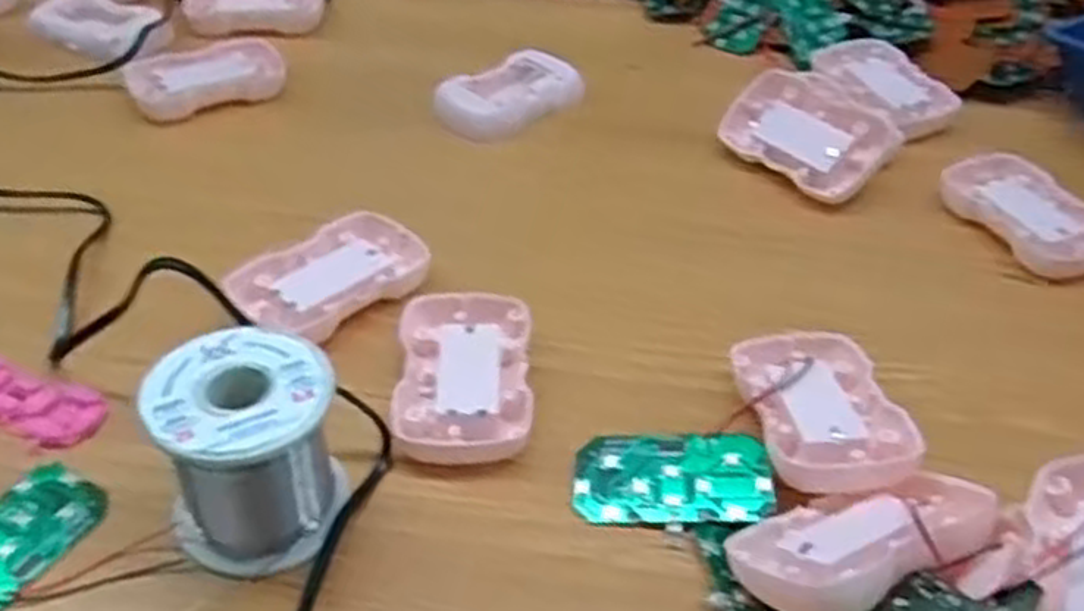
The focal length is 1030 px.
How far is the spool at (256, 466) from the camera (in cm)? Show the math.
Edge pixels: (243, 325), (241, 577)
Real size ≈ 8.9 cm
Apparent size = √((243 − 241)² + (577 − 325)²) = 252 px
Depth = focal length × real size / apparent size = 1030 × 8.9 / 252 = 36.4 cm
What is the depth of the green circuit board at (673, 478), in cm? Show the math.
Edge pixels: (572, 481), (772, 477)
Real size ≈ 7.6 cm
Apparent size = √((772 − 572)² + (481 − 477)²) = 200 px
Depth = focal length × real size / apparent size = 1030 × 7.6 / 200 = 39.1 cm
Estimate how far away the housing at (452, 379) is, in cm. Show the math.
Edge pixels: (461, 292), (461, 465)
Real size ≈ 7.3 cm
Apparent size = 465 − 292 = 173 px
Depth = focal length × real size / apparent size = 1030 × 7.3 / 173 = 43.5 cm
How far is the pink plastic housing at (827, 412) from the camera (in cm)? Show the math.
Edge pixels: (793, 331), (866, 492)
Real size ≈ 7.0 cm
Apparent size = √((866 − 793)² + (492 − 331)²) = 177 px
Depth = focal length × real size / apparent size = 1030 × 7.0 / 177 = 40.7 cm
